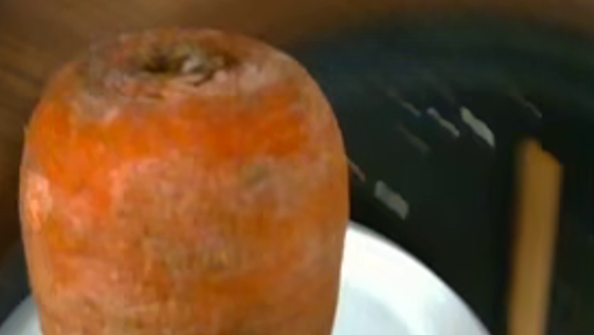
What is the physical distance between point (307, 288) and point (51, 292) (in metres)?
0.024

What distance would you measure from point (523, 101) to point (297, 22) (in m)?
0.089

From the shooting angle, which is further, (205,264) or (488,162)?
(488,162)

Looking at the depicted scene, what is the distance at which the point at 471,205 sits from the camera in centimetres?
26.5

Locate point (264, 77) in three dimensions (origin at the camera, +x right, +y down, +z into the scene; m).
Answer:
(-0.003, -0.008, 0.067)

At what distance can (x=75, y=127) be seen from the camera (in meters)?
0.060

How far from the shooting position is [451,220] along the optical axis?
26.3 cm

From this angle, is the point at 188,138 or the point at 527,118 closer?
the point at 188,138

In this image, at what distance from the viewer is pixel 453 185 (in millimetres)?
263

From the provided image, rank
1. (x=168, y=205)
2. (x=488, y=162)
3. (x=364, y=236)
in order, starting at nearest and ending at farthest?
(x=168, y=205)
(x=364, y=236)
(x=488, y=162)

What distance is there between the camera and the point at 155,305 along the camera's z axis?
0.193ft

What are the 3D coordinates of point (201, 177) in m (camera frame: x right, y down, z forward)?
(-0.008, 0.001, 0.059)

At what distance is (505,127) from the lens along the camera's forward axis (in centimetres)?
27.1

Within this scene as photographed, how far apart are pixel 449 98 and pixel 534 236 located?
6.0 centimetres

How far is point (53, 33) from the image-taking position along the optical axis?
0.223 metres

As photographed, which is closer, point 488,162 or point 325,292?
point 325,292

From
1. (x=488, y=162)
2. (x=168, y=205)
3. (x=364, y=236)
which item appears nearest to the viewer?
(x=168, y=205)

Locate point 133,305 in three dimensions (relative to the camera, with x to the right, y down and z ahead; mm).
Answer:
(-14, 12, 59)

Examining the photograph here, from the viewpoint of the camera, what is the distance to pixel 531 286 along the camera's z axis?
0.273 metres

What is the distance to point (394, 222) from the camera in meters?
0.255

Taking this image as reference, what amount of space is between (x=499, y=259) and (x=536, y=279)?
0.017 meters

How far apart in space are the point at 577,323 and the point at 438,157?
0.084m
